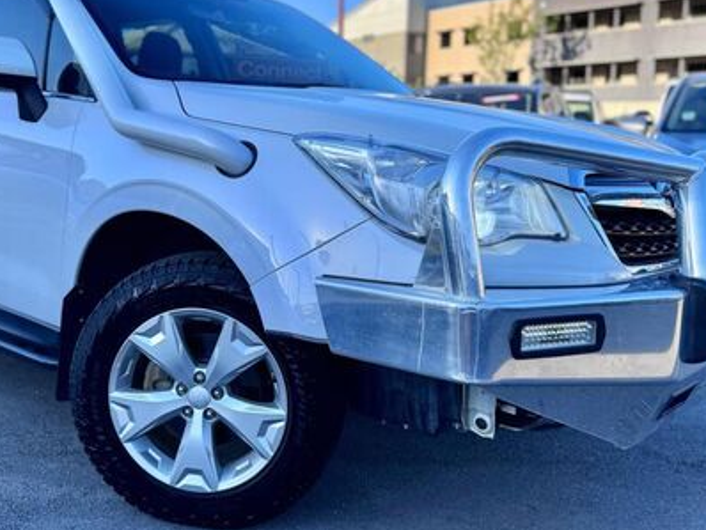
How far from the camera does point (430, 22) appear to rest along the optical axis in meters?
50.7

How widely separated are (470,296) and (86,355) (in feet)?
4.11

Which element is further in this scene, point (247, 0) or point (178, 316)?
point (247, 0)

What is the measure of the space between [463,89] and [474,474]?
326 inches

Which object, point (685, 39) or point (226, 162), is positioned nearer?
point (226, 162)

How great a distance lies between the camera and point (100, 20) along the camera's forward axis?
9.91 feet

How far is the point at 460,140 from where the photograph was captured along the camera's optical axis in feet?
7.58

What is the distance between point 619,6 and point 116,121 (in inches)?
1703

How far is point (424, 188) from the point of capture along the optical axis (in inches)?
87.9

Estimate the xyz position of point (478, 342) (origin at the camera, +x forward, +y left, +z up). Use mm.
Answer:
(2085, -283, -177)

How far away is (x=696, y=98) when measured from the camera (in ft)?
24.4

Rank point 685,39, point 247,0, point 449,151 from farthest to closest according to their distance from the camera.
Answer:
point 685,39 → point 247,0 → point 449,151

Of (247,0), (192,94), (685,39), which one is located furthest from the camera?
(685,39)

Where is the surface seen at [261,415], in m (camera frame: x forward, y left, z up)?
(2.53, 0.26, -0.43)

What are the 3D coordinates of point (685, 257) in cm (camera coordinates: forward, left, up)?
(236, -84, 2)

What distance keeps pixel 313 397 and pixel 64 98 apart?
4.47ft

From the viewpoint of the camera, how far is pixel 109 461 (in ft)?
8.92

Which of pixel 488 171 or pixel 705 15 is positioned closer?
pixel 488 171

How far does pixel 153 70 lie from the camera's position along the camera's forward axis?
292 centimetres

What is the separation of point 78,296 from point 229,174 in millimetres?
794

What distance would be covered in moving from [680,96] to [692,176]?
553cm

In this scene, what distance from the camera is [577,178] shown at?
2.42 m

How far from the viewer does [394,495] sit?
304cm
